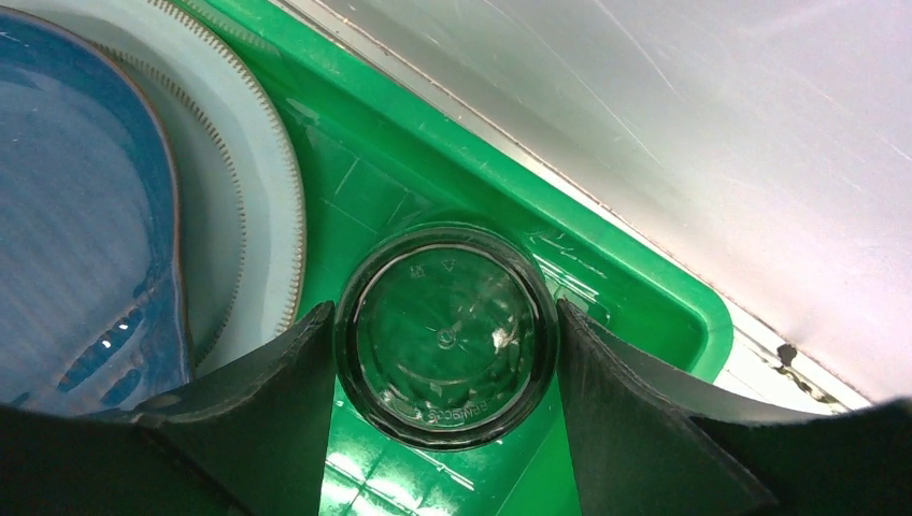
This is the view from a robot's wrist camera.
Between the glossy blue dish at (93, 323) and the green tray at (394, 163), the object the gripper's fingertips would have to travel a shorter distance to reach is the green tray.
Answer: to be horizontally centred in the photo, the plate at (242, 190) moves right.
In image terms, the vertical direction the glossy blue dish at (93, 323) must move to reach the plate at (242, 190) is up.
